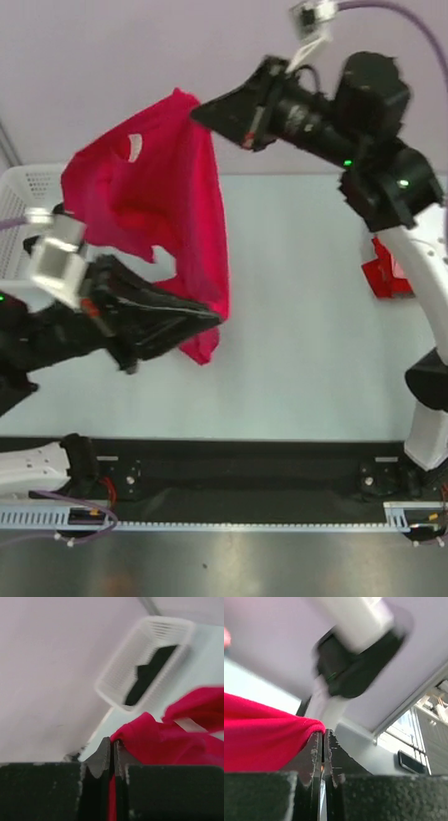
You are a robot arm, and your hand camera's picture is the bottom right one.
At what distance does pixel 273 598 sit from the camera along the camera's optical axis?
637mm

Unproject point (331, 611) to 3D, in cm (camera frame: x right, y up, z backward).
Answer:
(-0.5, 10.8, -24.1)

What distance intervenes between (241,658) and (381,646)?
63.5 cm

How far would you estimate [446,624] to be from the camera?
1.994 ft

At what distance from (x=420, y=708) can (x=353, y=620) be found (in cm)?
116.4

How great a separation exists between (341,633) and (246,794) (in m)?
0.267

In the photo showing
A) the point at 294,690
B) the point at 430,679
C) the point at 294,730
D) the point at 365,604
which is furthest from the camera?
the point at 294,690

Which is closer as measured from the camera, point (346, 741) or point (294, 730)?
point (294, 730)

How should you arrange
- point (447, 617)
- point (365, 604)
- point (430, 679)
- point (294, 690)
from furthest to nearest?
point (294, 690) → point (430, 679) → point (447, 617) → point (365, 604)

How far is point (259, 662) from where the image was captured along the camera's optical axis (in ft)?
2.577

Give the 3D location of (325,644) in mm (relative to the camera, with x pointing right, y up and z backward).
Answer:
(-17, 108, -363)

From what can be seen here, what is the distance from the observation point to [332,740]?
0.392 ft

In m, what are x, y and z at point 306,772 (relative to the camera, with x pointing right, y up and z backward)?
(-0.011, -0.022, -0.078)

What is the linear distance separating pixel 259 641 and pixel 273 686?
0.159 meters

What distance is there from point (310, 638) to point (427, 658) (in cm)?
36.5

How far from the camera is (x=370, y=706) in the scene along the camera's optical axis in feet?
2.732

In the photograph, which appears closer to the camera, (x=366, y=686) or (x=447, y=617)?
(x=366, y=686)

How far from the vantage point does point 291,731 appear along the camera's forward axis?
0.154 m

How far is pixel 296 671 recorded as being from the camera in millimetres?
791

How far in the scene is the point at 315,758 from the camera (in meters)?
0.095

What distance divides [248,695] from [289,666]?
0.183 meters

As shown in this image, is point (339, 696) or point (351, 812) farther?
point (339, 696)

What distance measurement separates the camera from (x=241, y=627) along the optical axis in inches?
27.92
